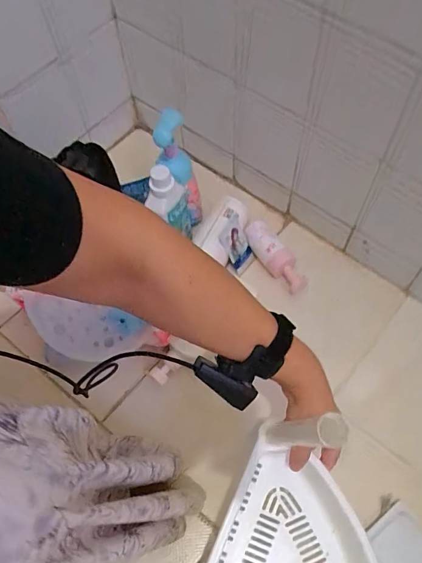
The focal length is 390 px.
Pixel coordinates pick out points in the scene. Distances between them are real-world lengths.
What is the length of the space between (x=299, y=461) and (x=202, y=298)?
255 millimetres

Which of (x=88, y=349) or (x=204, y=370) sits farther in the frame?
(x=88, y=349)

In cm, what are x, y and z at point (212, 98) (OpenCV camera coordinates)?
(0.6, -35.6, 94.1)

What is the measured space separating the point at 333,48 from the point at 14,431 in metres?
0.69

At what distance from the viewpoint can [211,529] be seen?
22.74 inches

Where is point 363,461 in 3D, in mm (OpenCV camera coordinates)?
(280, 330, 648)

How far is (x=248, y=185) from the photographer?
1.00 m

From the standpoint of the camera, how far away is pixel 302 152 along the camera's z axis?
0.85 metres

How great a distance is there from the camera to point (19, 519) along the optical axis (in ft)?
0.63

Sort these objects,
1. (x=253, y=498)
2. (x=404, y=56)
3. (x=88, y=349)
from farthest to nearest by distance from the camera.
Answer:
(x=88, y=349) > (x=404, y=56) > (x=253, y=498)

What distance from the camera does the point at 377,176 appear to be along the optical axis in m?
0.74

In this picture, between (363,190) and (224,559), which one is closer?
(224,559)

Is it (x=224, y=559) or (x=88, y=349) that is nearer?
(x=224, y=559)

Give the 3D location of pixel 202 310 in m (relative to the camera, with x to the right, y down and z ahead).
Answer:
(-0.007, 0.030, 0.329)

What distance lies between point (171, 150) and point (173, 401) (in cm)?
49.1

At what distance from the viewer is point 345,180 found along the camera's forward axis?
812 millimetres

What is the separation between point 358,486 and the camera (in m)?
0.61

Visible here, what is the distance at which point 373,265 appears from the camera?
33.63 inches

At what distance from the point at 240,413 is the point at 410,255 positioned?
0.45m

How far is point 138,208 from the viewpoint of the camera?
309mm

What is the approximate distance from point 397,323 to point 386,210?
227 millimetres

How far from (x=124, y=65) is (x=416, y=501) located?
1.13 meters

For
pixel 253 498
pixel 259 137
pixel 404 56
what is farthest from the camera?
pixel 259 137
